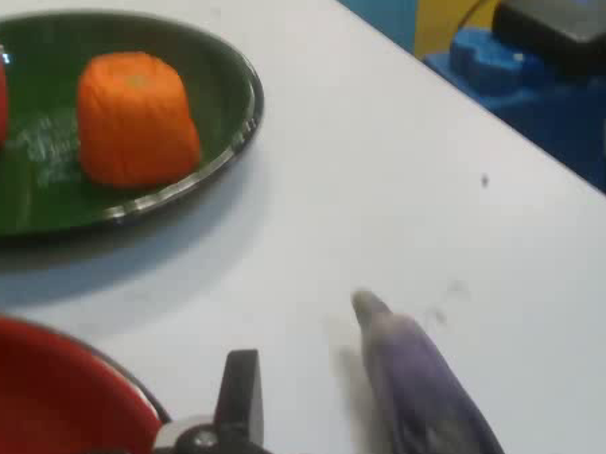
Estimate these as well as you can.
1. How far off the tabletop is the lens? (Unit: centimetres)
~25.3cm
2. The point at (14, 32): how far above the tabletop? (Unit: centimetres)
~2.9cm
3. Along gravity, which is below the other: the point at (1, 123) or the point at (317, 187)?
the point at (317, 187)
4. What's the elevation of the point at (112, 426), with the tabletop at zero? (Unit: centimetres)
~2.1cm
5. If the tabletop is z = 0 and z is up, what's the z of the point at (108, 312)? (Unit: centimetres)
~0.0cm
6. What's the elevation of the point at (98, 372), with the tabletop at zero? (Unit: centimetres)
~2.9cm
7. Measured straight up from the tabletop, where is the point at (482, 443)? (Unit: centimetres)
~3.0cm
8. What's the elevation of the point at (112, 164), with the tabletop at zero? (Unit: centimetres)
~1.7cm
